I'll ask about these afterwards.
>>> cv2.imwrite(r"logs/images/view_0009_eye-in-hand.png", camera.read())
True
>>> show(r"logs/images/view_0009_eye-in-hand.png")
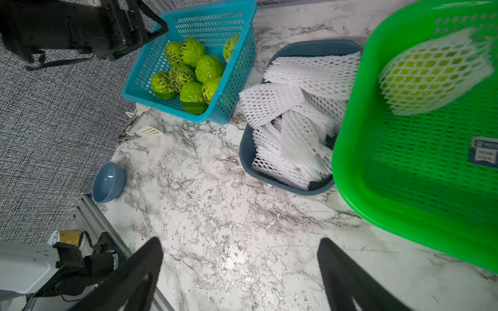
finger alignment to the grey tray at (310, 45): 11.9 cm to the right, then 10.6 cm up
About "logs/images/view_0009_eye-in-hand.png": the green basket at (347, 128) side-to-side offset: 13.0 cm to the right
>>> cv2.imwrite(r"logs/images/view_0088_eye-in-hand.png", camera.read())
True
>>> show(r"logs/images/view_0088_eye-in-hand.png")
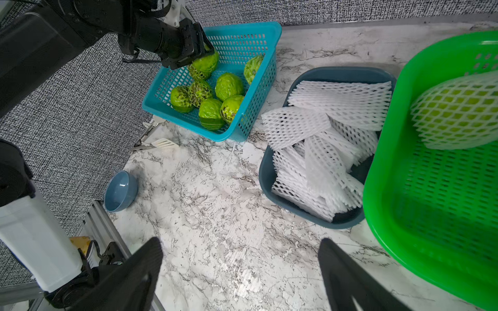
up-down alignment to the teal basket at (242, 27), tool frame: 14.8 cm up
